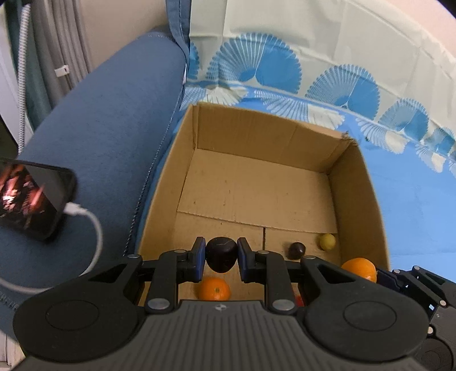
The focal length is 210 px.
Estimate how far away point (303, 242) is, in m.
0.303
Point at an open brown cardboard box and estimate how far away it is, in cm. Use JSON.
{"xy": [353, 174], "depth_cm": 29.5}
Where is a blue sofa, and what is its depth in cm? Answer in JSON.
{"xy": [94, 137], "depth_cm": 22.0}
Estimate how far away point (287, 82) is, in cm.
51.2
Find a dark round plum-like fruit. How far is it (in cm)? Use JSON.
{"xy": [221, 254], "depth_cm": 13.2}
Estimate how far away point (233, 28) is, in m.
0.409
